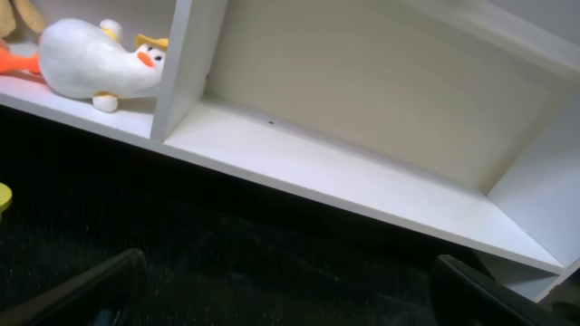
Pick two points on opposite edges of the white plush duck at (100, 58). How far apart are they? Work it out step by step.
Physical span ≈ 9.2 cm
Opposite edges: (84, 99), (115, 22)
Span in pixels = √((115 - 84)² + (99 - 22)²) = 83 px
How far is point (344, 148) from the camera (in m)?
0.481
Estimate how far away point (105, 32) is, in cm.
31.4
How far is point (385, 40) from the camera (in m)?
0.440
